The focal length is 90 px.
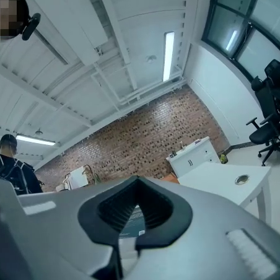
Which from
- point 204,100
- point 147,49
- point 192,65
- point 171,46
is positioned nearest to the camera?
point 171,46

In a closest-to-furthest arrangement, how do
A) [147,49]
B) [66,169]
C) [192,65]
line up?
[147,49], [192,65], [66,169]

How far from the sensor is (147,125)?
254.0 cm

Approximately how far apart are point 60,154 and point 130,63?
12.217 ft

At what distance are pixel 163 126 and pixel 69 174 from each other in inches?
116.47

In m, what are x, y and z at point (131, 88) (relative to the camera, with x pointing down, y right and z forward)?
(-1.439, -0.236, 2.399)

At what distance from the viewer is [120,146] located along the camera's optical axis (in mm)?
2566

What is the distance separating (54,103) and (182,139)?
3.16 meters

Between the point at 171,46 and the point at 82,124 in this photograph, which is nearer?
the point at 171,46

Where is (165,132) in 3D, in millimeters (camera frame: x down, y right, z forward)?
(-201, 685, 2431)

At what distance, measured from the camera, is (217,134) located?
7.147ft

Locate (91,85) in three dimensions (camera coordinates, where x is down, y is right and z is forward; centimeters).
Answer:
(-119.1, -107.8, 171.3)

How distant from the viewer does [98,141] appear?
8.884ft

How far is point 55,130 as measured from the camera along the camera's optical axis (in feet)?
7.60

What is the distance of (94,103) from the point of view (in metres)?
2.27

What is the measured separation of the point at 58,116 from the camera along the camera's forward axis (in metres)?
1.94

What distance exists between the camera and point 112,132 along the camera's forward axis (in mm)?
2673

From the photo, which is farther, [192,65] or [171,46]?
[192,65]

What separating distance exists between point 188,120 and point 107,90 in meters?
2.28

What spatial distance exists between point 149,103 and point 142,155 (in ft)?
5.06

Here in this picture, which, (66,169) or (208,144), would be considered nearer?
(208,144)

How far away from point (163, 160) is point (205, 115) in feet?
5.79

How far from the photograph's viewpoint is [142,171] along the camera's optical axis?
2.37m
